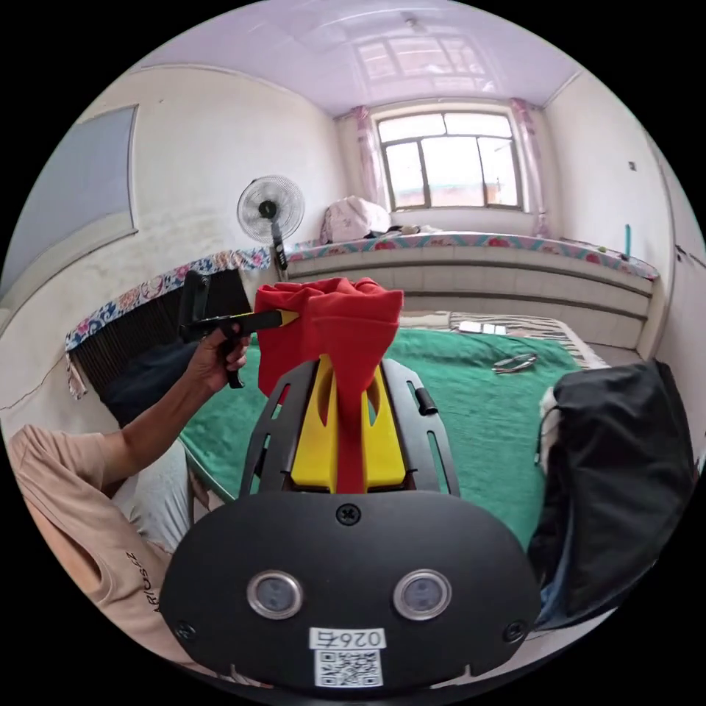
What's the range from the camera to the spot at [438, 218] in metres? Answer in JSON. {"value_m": 2.67}
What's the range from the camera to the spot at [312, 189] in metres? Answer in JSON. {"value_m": 2.08}
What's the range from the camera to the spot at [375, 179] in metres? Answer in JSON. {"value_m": 2.53}
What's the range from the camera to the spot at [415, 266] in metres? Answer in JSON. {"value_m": 1.35}
